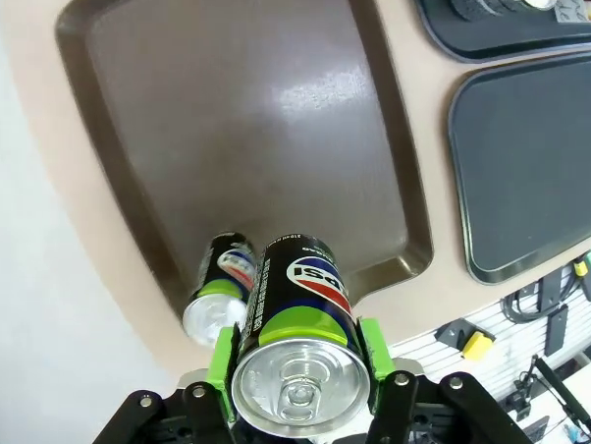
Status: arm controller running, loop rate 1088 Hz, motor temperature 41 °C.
### Along the viewing direction, how far away is the point at (542, 424)? A rough figure will do.
74 cm.

### Let me know whether the dark soda can at pixel (296, 329) is farther from the camera than 8 cm.
Yep.

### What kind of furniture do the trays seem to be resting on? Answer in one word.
Table

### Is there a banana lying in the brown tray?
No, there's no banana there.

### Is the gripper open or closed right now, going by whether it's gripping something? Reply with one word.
Closed

### What's the distance from my viewpoint to the point at (417, 48)? A rough figure will do.
31 cm.

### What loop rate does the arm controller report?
The arm controller reports a loop rate of 1088 Hz.

### How far does the point at (376, 253) lie from the point of view of this shot? A rough figure will do.
38 cm.

